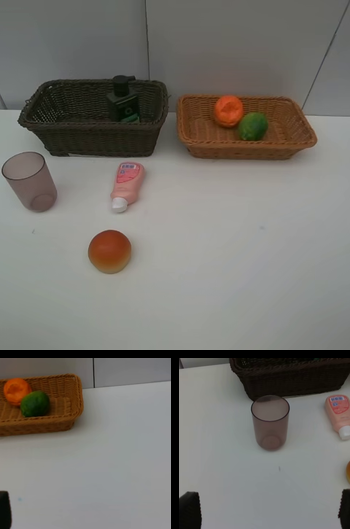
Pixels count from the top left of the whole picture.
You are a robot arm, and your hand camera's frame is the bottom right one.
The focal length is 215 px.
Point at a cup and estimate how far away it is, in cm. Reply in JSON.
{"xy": [270, 422], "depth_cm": 35.7}
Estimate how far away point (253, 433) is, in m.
0.467
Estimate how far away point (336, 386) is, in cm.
51.9
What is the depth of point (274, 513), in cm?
35.8
